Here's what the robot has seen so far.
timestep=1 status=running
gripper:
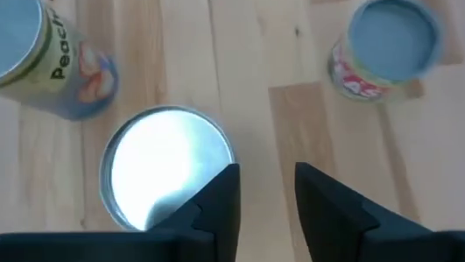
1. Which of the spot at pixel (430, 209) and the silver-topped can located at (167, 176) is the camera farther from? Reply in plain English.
My answer is the spot at pixel (430, 209).
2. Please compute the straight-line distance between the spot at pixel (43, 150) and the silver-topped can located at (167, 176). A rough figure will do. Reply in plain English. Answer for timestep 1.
Somewhere around 163 mm.
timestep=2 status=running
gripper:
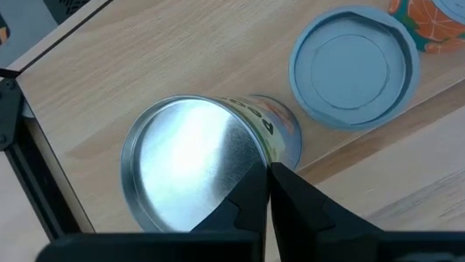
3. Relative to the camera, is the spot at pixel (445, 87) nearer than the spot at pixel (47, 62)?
Yes.
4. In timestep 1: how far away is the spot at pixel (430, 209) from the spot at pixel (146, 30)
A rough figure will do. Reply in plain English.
My estimate is 289 mm.
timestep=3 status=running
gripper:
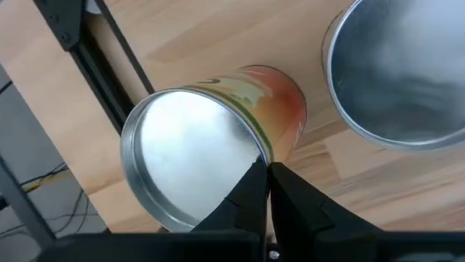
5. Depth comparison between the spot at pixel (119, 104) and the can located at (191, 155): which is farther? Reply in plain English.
The spot at pixel (119, 104) is further.
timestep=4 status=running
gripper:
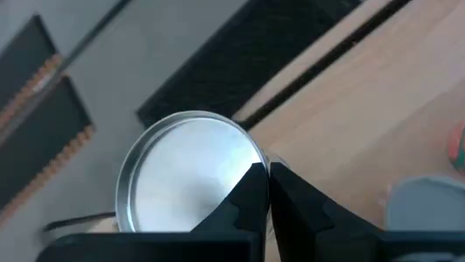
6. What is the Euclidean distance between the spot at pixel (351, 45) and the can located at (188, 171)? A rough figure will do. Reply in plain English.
Approximately 268 mm.
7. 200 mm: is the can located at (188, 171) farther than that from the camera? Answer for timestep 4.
No.
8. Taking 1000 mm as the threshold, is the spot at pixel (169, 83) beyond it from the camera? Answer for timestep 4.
No.
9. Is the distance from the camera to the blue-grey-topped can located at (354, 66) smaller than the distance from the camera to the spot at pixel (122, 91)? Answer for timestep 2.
Yes.
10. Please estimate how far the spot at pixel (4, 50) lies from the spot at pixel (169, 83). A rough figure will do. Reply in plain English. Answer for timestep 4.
Estimated: 2185 mm.
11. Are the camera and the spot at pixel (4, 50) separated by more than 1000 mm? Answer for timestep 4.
Yes.
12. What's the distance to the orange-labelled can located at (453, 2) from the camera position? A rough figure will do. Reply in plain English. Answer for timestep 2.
The depth is 137 mm.
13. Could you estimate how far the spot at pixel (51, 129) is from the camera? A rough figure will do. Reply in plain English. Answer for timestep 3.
I'd estimate 337 mm.
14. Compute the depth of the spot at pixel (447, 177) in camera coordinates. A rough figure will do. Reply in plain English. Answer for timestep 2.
Its depth is about 227 mm.
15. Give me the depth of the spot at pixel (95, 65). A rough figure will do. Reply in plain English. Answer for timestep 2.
I'd say 248 mm.
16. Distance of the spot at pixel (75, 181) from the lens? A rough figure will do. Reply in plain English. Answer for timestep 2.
It's roughly 256 mm from the lens.
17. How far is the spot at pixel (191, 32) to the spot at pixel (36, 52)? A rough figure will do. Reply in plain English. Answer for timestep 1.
132 mm or so.
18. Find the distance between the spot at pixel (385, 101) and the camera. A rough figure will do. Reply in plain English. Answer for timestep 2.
146 mm or so.
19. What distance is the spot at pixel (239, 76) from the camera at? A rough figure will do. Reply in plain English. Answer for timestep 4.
About 681 mm.
